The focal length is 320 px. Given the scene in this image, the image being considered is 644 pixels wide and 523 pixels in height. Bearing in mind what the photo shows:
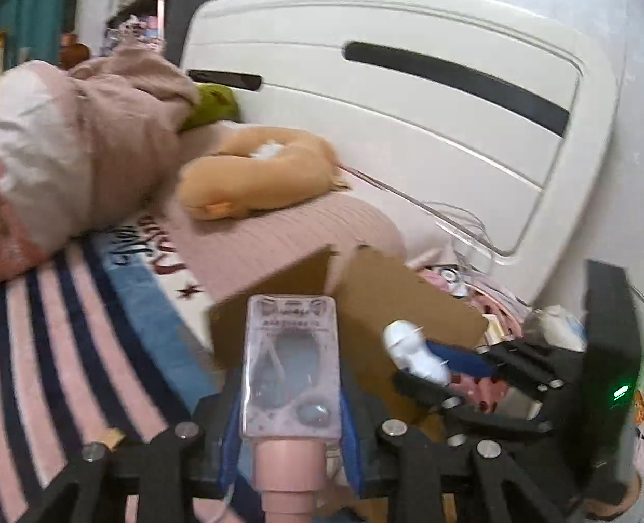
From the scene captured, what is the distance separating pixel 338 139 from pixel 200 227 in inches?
16.48

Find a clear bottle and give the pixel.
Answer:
(291, 371)

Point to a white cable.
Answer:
[223, 512]

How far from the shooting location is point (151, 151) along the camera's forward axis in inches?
19.69

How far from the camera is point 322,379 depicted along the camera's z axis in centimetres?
9.5

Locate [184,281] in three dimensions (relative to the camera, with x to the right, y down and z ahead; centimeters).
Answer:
(-21.5, 2.9, 46.6)

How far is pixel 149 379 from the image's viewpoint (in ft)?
1.041

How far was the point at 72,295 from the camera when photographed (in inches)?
15.33

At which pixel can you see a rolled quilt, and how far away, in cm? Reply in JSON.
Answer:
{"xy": [31, 179], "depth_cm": 32.1}

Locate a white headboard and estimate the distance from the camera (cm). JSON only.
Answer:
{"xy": [395, 106], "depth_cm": 62.8}

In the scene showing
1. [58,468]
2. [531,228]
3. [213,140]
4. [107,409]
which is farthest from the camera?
[213,140]

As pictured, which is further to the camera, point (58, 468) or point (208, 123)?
point (208, 123)

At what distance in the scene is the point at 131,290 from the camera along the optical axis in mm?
430

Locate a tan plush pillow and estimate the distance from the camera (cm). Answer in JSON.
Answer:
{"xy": [255, 174], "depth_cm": 49.2}

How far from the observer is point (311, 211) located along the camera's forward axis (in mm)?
509

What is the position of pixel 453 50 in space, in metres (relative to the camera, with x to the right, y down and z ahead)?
(0.278, -0.431, 0.505)

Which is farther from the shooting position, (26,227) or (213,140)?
(213,140)

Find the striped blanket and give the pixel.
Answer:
(5, 376)

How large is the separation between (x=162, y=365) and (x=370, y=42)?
2.510 feet

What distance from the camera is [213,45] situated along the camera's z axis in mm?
958

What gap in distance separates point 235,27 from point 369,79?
1.994ft

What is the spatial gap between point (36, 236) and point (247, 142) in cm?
45.7

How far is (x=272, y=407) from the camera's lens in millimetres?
87
